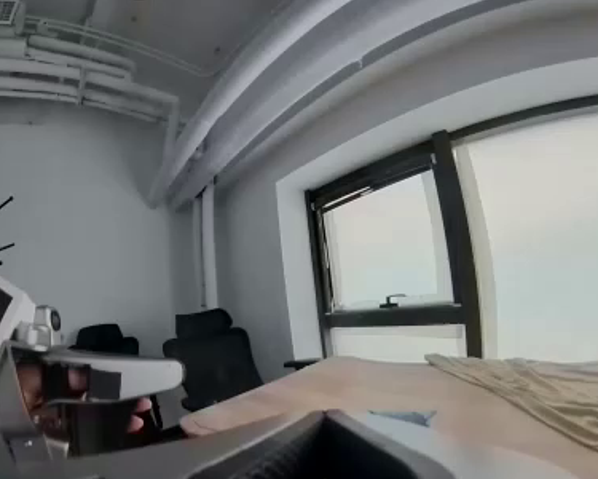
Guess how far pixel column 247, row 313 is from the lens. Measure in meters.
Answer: about 1.657m
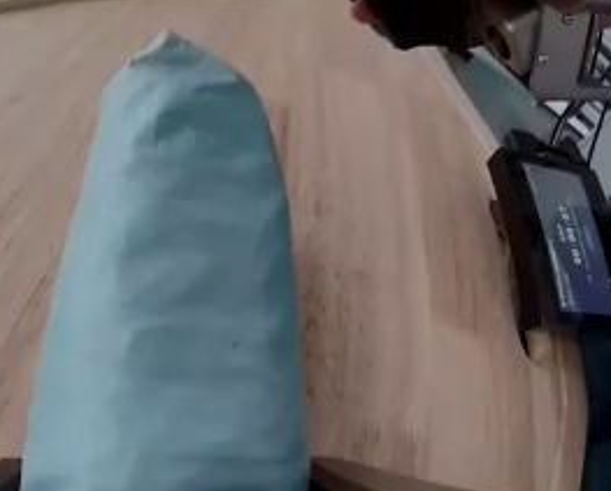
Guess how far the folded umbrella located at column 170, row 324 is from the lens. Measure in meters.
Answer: about 0.067m
